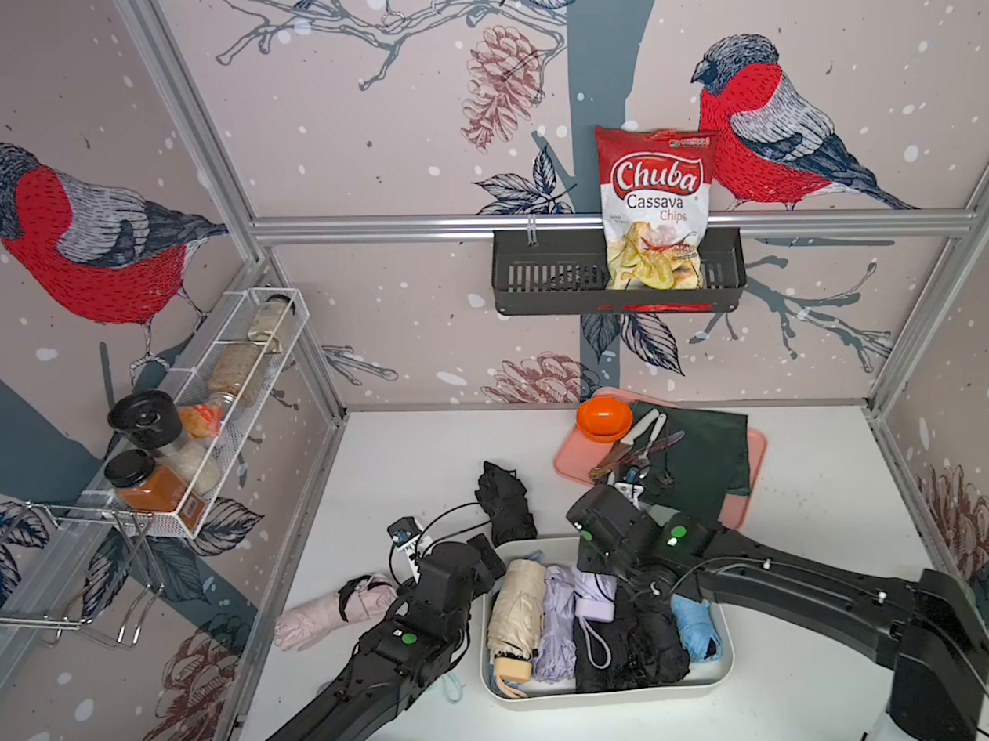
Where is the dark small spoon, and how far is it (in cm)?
(664, 480), 108.0 cm
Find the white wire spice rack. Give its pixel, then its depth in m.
(222, 392), 0.762 m
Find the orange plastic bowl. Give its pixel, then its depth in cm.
(601, 418), 114.3 cm
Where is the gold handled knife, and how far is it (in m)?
(620, 449), 1.156 m
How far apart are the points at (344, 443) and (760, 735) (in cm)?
92.9
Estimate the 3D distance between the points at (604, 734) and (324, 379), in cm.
89.0
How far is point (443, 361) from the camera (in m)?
1.21
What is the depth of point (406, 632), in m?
0.62
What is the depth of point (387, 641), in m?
0.61
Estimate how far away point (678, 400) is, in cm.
126.3
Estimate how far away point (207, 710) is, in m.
0.85
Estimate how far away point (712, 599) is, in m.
0.57
